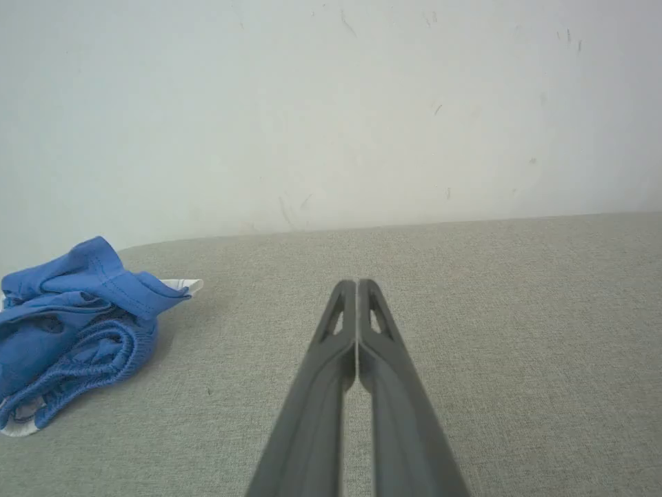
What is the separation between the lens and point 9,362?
0.238 metres

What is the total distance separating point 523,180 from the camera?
0.513 m

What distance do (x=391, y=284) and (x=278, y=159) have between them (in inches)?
11.54

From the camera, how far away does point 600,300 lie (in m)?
0.272

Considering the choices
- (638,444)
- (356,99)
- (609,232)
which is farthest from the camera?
(356,99)

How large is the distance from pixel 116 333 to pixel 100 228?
417 mm

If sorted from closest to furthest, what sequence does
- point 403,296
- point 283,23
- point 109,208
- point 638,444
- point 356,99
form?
point 638,444
point 403,296
point 283,23
point 356,99
point 109,208

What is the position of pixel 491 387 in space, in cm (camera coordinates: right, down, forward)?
(11.1, 9.7, 22.0)

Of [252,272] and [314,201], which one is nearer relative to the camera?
[252,272]

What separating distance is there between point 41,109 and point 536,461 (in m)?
0.693

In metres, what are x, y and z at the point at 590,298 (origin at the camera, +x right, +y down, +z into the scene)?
(0.234, 0.045, 0.276)

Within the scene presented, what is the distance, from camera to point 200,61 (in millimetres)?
457

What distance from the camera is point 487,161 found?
50.2cm

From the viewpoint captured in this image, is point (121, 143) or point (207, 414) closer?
point (207, 414)

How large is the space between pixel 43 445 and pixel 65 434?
0.016m

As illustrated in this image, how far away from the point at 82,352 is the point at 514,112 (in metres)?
0.559

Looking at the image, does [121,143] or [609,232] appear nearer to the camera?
[609,232]

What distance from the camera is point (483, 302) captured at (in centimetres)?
28.8

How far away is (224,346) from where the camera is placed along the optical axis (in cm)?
29.2

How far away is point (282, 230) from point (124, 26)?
0.332 m

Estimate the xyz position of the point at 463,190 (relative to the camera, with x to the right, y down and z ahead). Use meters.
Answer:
(0.214, -0.093, 0.532)

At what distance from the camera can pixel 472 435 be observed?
0.197 meters

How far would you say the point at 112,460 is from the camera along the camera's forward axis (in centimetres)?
22.6
